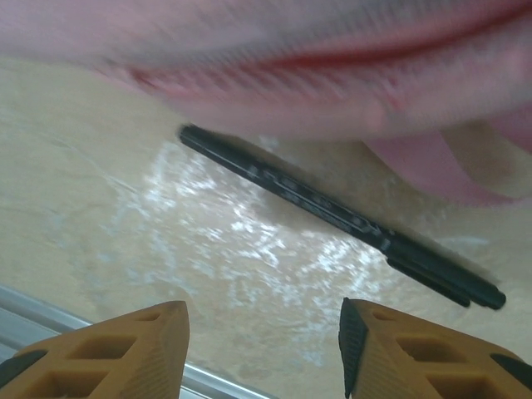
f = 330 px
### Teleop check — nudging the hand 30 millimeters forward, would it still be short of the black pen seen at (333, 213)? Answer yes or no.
Yes.

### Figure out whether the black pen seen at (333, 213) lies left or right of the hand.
right

